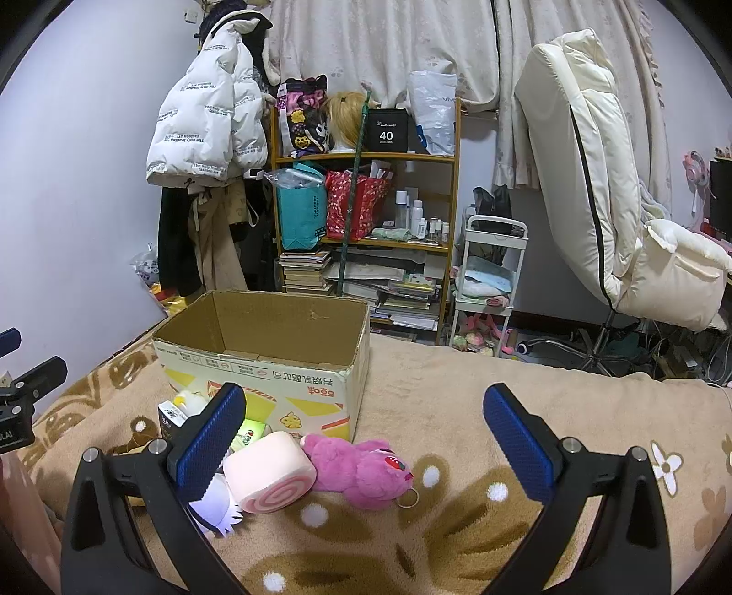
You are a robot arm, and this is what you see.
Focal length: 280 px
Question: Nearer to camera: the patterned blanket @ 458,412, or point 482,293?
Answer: Pretty sure it's the patterned blanket @ 458,412.

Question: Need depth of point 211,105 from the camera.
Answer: The camera is 64.5 cm from point 211,105.

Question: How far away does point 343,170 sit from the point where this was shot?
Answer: Depth: 97.0 cm.

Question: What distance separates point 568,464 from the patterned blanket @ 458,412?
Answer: Close to 30.5 cm.

